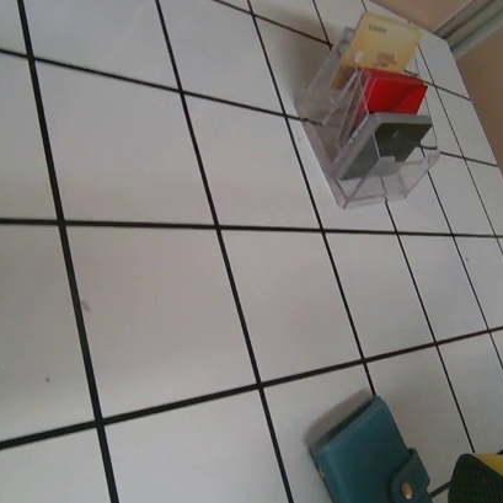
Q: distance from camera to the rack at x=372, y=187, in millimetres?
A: 394
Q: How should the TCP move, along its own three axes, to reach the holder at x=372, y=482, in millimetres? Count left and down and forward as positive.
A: -94, 152, 139
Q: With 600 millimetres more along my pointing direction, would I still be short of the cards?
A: nope
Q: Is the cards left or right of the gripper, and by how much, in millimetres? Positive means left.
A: -138
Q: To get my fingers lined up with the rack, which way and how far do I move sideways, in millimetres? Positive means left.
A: -129
